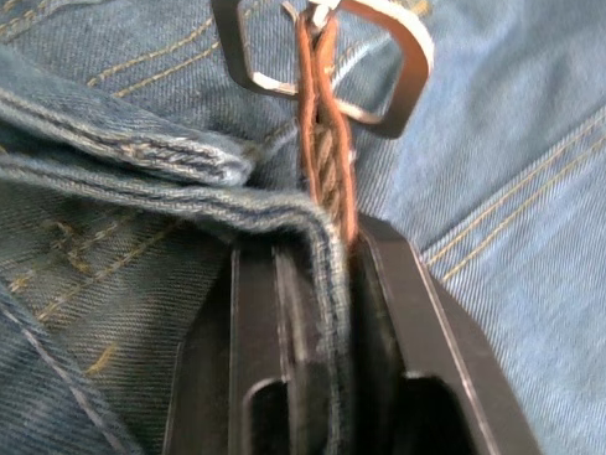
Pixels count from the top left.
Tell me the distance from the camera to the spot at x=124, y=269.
About 9.7 cm.
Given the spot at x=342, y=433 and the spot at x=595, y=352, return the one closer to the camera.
The spot at x=342, y=433.
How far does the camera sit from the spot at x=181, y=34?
About 13.6 cm.
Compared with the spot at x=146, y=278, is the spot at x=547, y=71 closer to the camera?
No.
